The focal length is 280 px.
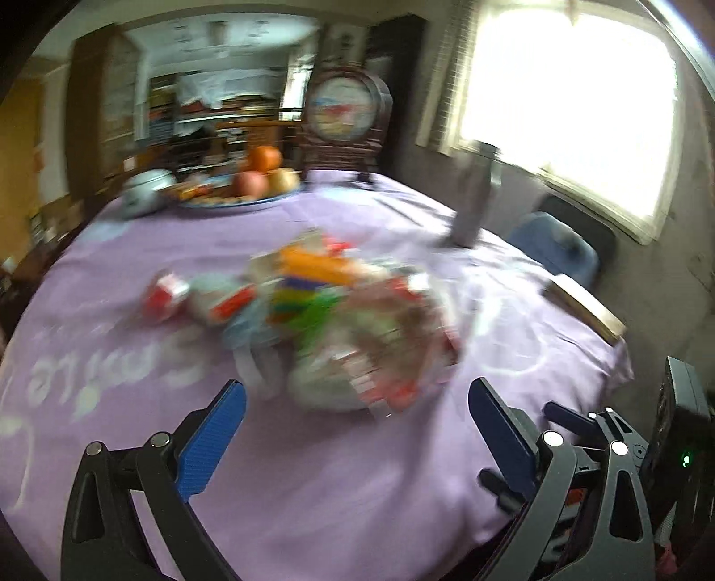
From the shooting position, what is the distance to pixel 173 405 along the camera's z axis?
0.554 ft

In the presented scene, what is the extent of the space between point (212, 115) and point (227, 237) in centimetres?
500.8

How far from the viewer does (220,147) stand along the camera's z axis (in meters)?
3.00

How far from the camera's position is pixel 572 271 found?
744mm

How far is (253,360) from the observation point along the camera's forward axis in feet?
0.73

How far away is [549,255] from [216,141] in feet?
12.75

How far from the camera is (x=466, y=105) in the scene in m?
1.16

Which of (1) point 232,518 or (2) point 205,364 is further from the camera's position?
(2) point 205,364

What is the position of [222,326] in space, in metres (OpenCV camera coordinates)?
(-0.135, 0.022, 0.247)

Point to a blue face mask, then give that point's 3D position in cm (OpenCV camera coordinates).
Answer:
(250, 331), at (-8.9, 2.3, 21.4)

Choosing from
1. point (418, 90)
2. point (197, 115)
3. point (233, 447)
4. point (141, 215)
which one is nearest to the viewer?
point (233, 447)

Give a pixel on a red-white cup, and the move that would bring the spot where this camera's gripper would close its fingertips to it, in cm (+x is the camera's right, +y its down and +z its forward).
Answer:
(163, 295), offset (-19.5, -4.3, 9.3)

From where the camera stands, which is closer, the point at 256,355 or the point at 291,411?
the point at 291,411

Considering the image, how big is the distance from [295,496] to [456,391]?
0.504ft

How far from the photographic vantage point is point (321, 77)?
518 millimetres

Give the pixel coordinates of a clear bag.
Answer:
(380, 349)

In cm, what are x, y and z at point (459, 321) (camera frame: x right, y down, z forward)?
(11.8, 2.1, 30.7)

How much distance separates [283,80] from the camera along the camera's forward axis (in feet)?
11.42

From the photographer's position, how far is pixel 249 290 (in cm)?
23.9

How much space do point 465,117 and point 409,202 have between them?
1057 mm
